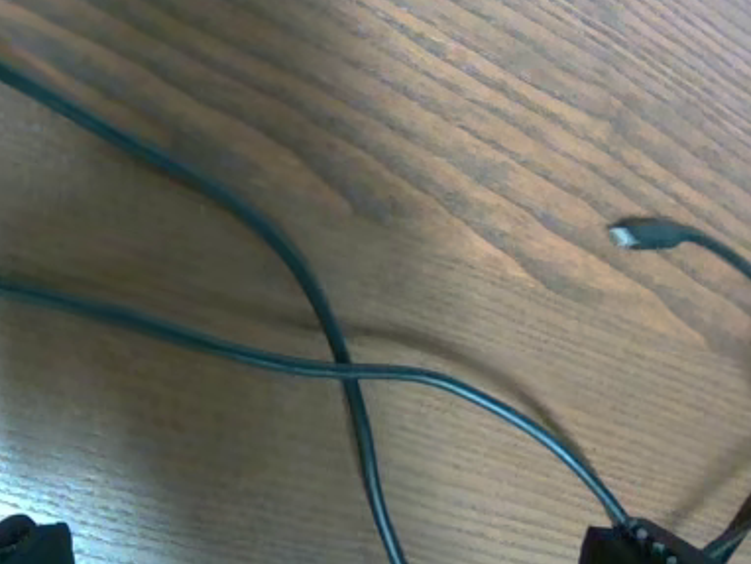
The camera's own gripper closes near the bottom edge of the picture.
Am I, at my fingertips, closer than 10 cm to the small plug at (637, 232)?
no

